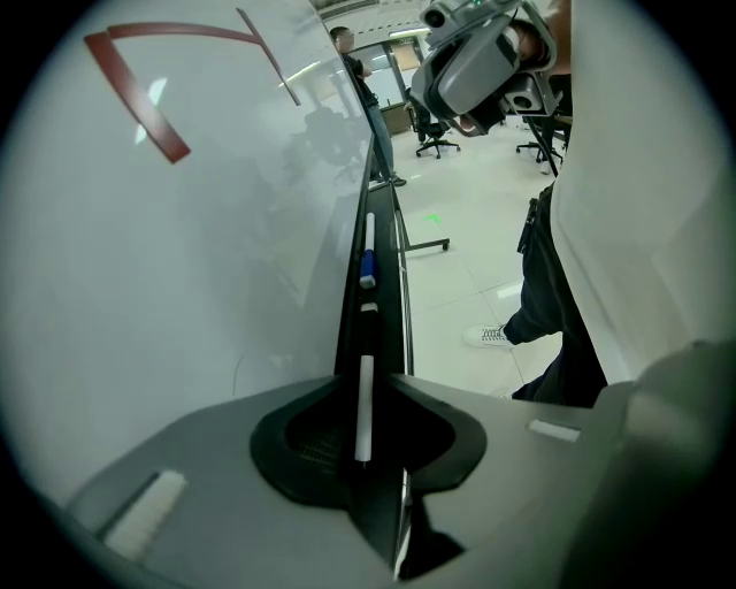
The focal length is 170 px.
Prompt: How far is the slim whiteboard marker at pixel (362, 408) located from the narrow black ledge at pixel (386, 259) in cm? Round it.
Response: Roughly 13 cm.

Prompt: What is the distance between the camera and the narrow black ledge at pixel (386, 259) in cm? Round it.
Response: Roughly 17 cm.

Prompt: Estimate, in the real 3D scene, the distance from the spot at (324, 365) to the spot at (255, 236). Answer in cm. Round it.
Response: Roughly 8 cm.

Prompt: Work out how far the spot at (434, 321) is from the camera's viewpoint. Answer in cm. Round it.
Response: Roughly 97 cm.

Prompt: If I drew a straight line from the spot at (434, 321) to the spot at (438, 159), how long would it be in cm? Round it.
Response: Roughly 242 cm.

